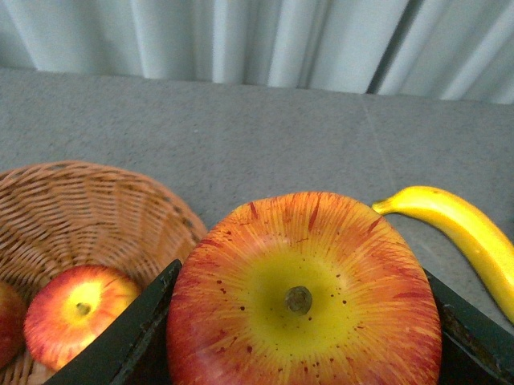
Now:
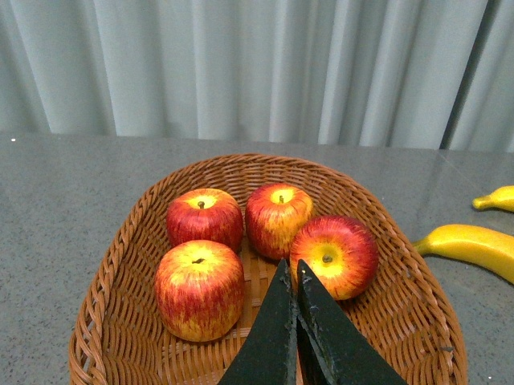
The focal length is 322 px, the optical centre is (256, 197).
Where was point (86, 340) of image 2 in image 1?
out of view
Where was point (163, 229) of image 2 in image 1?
out of view
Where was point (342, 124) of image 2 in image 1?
[245, 56]
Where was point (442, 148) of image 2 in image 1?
[369, 91]
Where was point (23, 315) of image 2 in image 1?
out of view
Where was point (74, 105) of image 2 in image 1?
out of view
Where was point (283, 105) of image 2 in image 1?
[154, 29]
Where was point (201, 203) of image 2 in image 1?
out of view
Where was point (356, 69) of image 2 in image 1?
out of view
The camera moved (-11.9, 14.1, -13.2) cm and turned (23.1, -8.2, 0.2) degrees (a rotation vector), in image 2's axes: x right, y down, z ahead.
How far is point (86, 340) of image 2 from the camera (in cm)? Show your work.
Same point in image 1: out of view, so can't triangulate
Depth by eye ≈ 18.7 cm
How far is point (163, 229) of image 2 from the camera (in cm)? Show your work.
Same point in image 1: out of view, so can't triangulate
Depth by eye ≈ 32.3 cm
